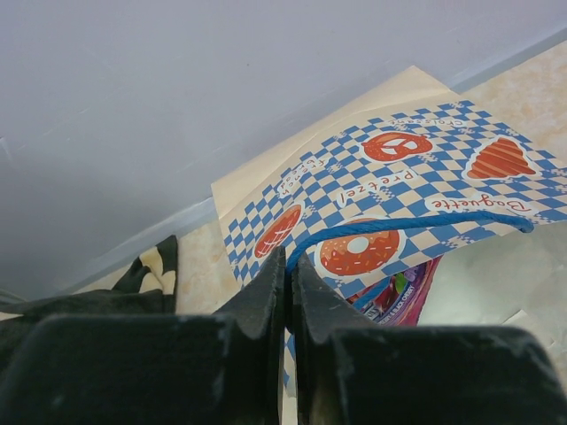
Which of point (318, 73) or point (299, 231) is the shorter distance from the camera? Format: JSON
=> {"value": "point (299, 231)"}
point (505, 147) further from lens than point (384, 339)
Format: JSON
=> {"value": true}
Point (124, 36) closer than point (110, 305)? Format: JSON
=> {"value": true}
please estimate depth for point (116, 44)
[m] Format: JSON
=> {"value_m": 0.362}
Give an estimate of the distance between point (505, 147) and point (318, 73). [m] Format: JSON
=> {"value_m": 0.284}
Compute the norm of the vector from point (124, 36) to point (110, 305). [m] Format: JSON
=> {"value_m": 0.316}
